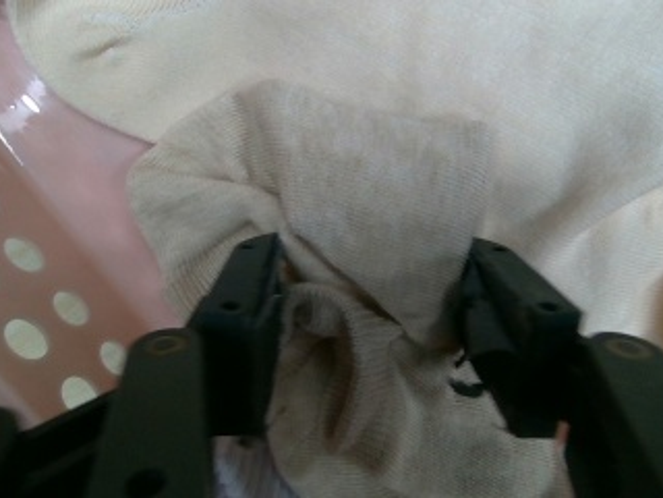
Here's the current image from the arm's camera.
For point 280,140 and point 160,355, which is farther from the camera? Answer: Between point 280,140 and point 160,355, the one lying at greater depth is point 280,140.
For point 36,409 and point 104,77, which is farther from the camera? Answer: Between point 36,409 and point 104,77, the one lying at greater depth is point 104,77.
For point 92,227 and point 328,175, which is farther from the camera? Answer: Between point 92,227 and point 328,175, the one lying at greater depth is point 92,227.
Along the viewing direction, how far away is point 291,206? Answer: Point 291,206 sits 8.3 centimetres from the camera.
How far is point 328,175 located from point 36,409? Answer: The real-world distance between point 328,175 and point 36,409 is approximately 6.8 centimetres.
